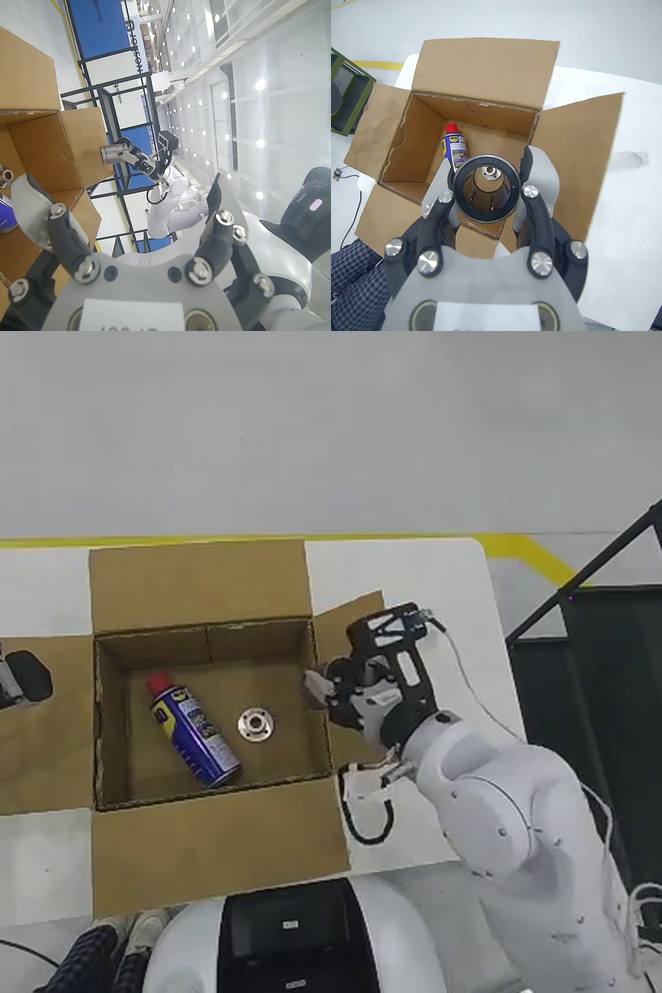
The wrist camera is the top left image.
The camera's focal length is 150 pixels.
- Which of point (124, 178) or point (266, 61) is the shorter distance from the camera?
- point (124, 178)
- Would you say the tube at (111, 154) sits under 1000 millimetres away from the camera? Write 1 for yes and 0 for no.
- 1
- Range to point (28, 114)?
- approximately 250 millimetres
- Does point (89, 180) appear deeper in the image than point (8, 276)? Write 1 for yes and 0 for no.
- 1
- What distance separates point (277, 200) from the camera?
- approximately 4982 millimetres
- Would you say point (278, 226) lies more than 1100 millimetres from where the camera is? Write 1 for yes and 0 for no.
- 0
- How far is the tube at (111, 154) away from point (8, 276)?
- approximately 340 millimetres
